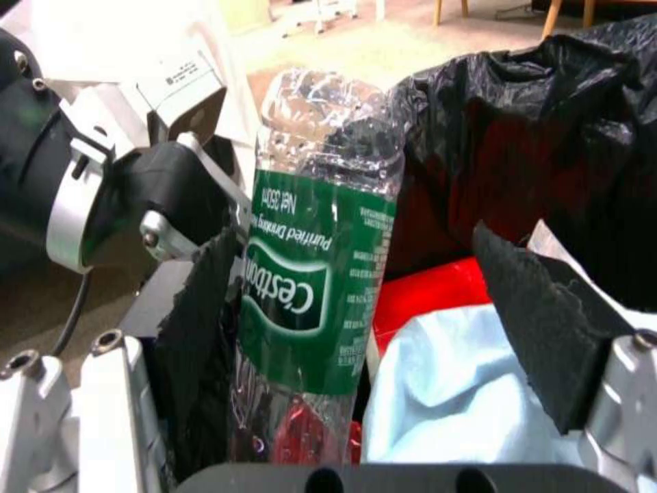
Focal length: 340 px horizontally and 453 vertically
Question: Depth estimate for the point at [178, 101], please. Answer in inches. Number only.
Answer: 7.1

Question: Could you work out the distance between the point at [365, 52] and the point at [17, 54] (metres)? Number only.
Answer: 1.963

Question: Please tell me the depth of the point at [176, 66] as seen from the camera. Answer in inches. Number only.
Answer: 7.4

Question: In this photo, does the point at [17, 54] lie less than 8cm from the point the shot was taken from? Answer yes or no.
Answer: no

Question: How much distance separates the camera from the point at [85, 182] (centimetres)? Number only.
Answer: 13.1

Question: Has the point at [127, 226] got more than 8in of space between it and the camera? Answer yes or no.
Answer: no

